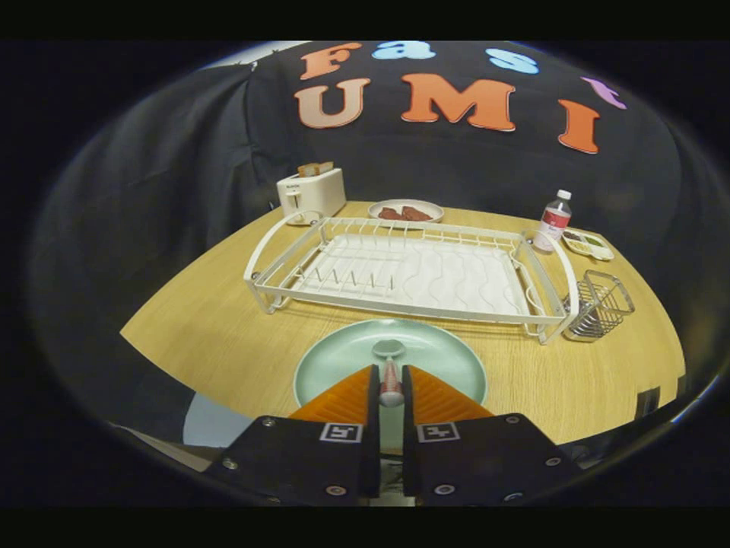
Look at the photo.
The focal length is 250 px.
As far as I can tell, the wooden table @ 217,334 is 0.35 metres from the camera.
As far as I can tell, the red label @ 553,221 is 0.40 metres from the camera.
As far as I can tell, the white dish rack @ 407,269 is 0.45 metres from the camera.
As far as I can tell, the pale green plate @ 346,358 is 0.29 metres from the camera.
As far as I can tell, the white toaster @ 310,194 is 0.56 metres from the camera.
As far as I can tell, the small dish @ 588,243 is 0.48 metres from the camera.
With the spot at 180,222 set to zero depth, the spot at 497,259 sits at -0.29 metres.
